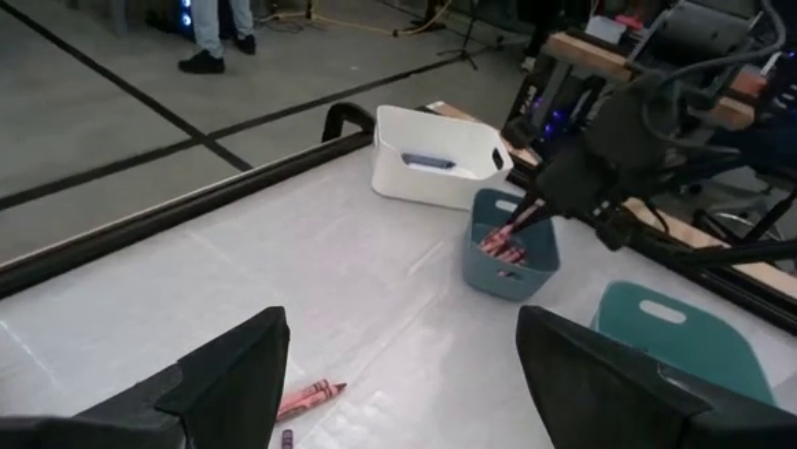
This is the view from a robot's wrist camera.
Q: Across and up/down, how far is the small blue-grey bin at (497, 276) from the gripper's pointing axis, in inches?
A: 5.8in right, then 6.0in down.
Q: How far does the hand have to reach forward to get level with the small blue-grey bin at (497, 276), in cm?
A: Approximately 39.0cm.
